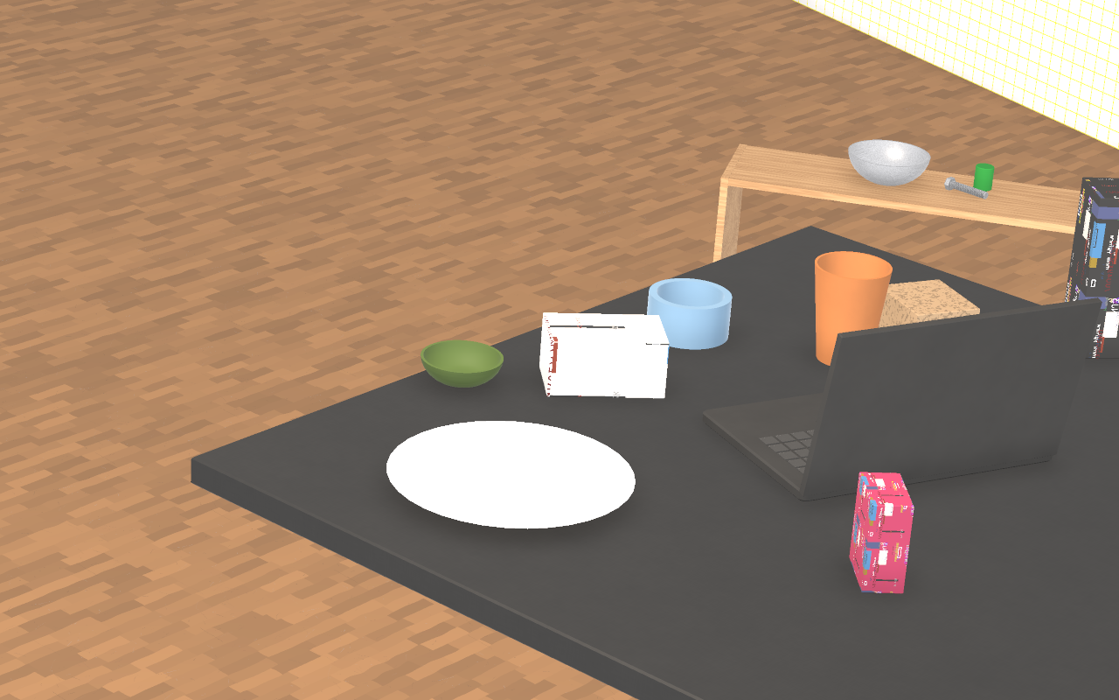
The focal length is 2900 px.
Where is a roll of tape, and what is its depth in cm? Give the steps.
Position in the image: (691, 311)
Edge pixels: (647, 313), (730, 313)
Apparent size = 730 - 647 = 83 px
Actual size: about 9.2 cm
Depth = focal length * actual size / apparent size = 2900 * 9.2 / 83 = 321.4 cm
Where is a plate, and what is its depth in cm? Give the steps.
Position in the image: (510, 474)
Edge pixels: (387, 474), (633, 474)
Apparent size = 633 - 387 = 246 px
Actual size: about 24.3 cm
Depth = focal length * actual size / apparent size = 2900 * 24.3 / 246 = 286.5 cm
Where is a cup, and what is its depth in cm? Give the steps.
Position in the image: (847, 296)
Edge pixels: (816, 308), (882, 308)
Apparent size = 882 - 816 = 66 px
Actual size: about 7.2 cm
Depth = focal length * actual size / apparent size = 2900 * 7.2 / 66 = 316.4 cm
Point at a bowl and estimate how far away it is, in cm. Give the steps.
Position in the image: (462, 362)
Edge pixels: (423, 364), (502, 364)
Apparent size = 502 - 423 = 79 px
Actual size: about 8.4 cm
Depth = focal length * actual size / apparent size = 2900 * 8.4 / 79 = 308.4 cm
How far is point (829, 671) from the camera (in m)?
2.564
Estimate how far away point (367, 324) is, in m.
5.548
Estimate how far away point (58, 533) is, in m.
4.659
